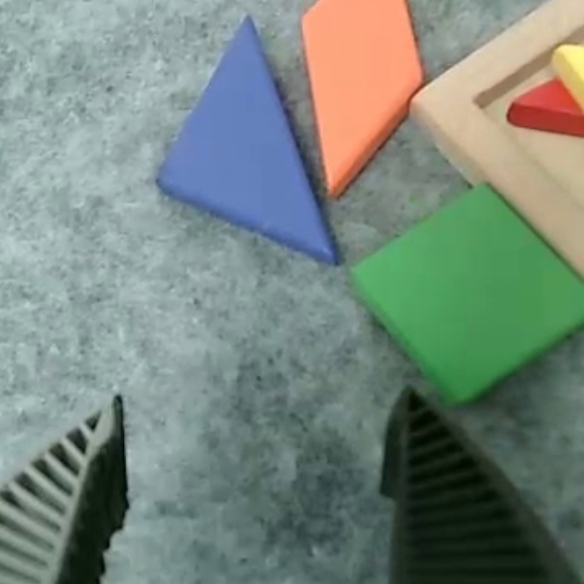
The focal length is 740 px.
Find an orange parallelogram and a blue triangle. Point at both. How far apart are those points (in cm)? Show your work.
Orange parallelogram: at (360, 61), depth ≈ 17.3 cm
Blue triangle: at (246, 151), depth ≈ 17.2 cm
Gap across the image ≈ 3.4 cm
Depth gap = 17.3 − 17.2 = 0.1 cm
Total distance = √(gap across the image² + depth gap²) = √(3.4² + 0.1²) = 3.4 cm
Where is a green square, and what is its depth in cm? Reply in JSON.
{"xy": [475, 290], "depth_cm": 15.1}
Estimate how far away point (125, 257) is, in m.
0.18
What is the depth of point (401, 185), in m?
0.17
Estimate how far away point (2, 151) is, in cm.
19.7
